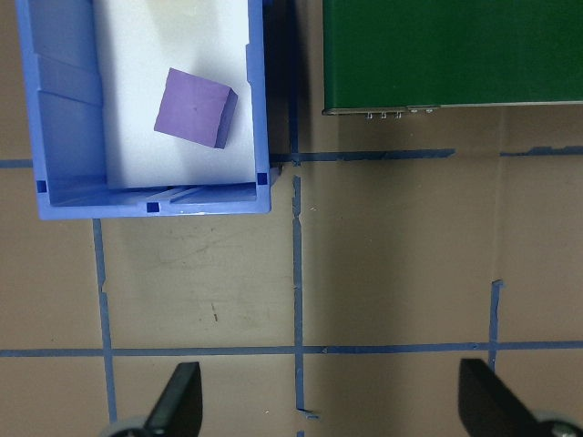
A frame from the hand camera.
[INFO] the spot at pixel (262, 148)/the spot at pixel (353, 304) closer to camera: spot at pixel (262, 148)
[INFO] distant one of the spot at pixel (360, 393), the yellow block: Not in frame
[INFO] purple block (x, y): (194, 107)
[INFO] camera range to the spot at pixel (410, 276) (cm): 50.4
